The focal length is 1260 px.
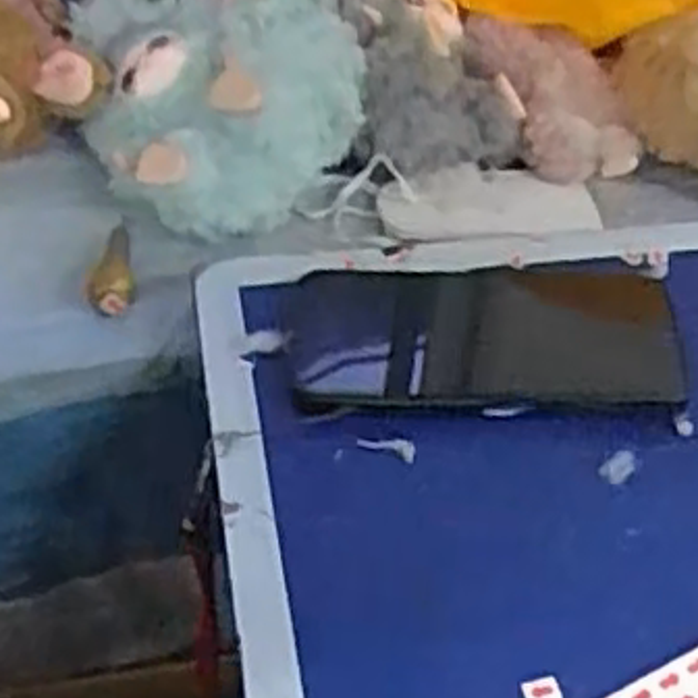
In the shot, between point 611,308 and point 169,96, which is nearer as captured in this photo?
point 611,308

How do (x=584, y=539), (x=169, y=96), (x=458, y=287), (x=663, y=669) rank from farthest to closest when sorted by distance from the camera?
1. (x=169, y=96)
2. (x=458, y=287)
3. (x=584, y=539)
4. (x=663, y=669)

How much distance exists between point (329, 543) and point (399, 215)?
219 millimetres

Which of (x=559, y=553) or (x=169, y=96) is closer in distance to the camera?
(x=559, y=553)

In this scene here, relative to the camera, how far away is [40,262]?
24.26 inches

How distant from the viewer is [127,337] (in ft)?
1.857

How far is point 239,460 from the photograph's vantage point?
0.489 m

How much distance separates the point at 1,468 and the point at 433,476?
21.0 centimetres

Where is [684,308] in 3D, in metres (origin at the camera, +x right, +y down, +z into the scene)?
(0.150, -0.018, 0.556)

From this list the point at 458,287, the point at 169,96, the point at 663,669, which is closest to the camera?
the point at 663,669

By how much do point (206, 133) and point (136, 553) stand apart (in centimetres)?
20.7

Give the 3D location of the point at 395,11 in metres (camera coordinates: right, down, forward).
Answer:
(0.025, -0.175, 0.670)

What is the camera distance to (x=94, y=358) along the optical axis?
0.563m

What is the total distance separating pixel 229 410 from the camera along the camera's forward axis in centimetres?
51.2

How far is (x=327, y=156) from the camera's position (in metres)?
0.623

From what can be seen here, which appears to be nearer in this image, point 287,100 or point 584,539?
point 584,539

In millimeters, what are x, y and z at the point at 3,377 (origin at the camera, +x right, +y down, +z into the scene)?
(-149, 13, 560)

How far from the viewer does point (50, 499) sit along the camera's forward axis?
23.62 inches

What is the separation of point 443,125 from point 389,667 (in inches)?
12.05

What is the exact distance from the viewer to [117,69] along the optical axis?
634mm

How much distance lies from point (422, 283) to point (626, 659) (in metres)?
0.198

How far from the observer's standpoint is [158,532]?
0.611 meters

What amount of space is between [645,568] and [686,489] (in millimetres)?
46
